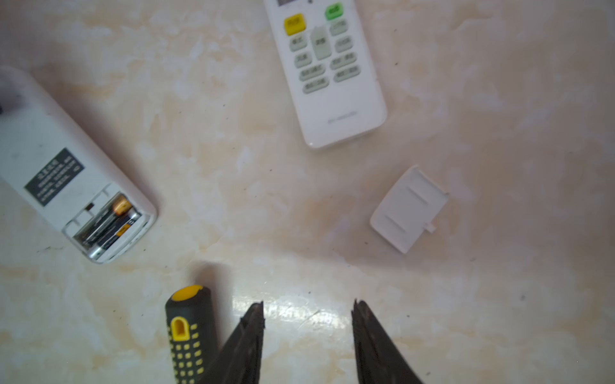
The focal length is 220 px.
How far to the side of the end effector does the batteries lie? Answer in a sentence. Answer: The TCP must translate sideways to align with the batteries, by 135 mm to the left.
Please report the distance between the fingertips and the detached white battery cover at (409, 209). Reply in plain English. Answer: Straight-line range from the fingertips to the detached white battery cover: 98 mm.
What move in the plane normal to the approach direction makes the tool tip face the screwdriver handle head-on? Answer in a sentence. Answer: In the wrist camera view, aligning the jaws with the screwdriver handle takes a move of 73 mm to the left and 48 mm down.
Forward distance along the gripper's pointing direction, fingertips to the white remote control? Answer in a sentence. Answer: The fingertips would draw level with the white remote control after a forward move of 79 mm.
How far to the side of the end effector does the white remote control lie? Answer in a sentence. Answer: The side offset from the fingertips to the white remote control works out to 164 mm to the left.
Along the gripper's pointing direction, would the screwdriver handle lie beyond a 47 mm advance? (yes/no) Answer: no
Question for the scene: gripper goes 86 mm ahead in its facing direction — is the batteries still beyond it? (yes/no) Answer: no
